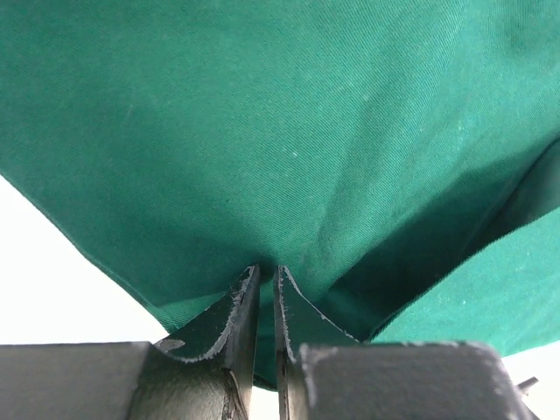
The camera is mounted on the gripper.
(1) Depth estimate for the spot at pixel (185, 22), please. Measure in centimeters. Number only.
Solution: 9.0
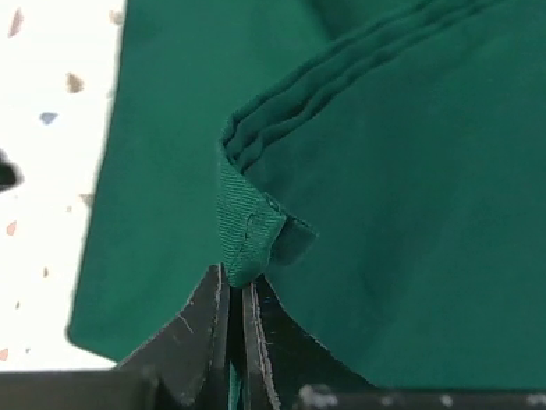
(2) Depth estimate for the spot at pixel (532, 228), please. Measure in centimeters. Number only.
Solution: 26.9
